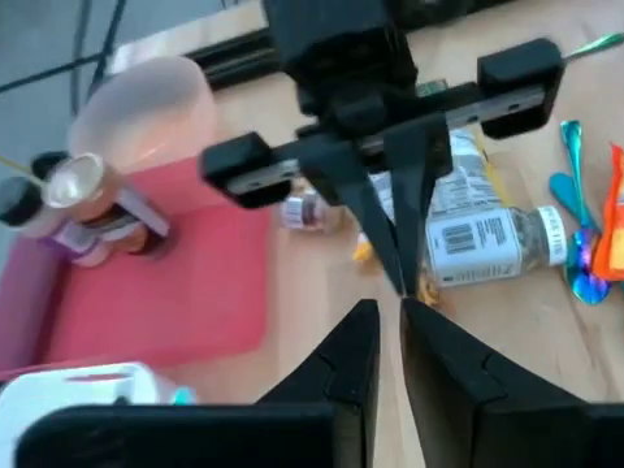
Prompt: I want to know how far the surface at x=222, y=246 is from the camera.
Response: 0.436 m

Prompt: In this image, which is closer: the surface at x=433, y=31 or the surface at x=151, y=329?
Response: the surface at x=151, y=329

Prompt: Quick one: depth of the surface at x=209, y=47?
Response: 0.583 m

Prompt: Say how far the surface at x=209, y=47 is from the surface at x=222, y=246.
Response: 0.307 m

Prompt: Please estimate how far the surface at x=151, y=329 lies from the surface at x=460, y=225.
Response: 0.304 m

Prompt: From where the camera sits, does the surface at x=125, y=229 lie nearer than the surface at x=460, y=225? Write 1 for yes and 0 for no.
Response: 0

Prompt: At what distance from the camera does the surface at x=5, y=147 appear?
Response: 2.344 m

